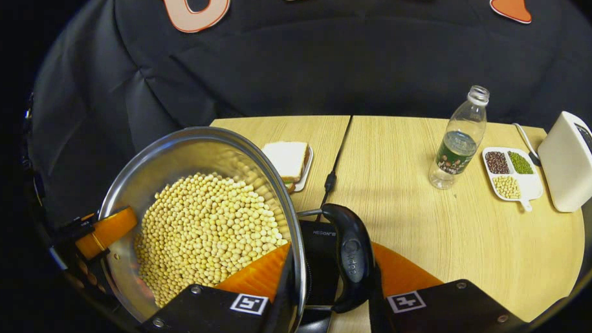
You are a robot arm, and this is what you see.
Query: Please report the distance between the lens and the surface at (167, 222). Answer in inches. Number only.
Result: 7.5
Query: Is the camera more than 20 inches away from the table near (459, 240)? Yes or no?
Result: no
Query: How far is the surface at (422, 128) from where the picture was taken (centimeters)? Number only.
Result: 40.2
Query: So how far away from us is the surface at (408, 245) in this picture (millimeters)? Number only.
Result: 256
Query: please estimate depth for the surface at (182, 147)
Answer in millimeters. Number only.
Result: 196
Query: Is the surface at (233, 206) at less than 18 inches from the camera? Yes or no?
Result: yes
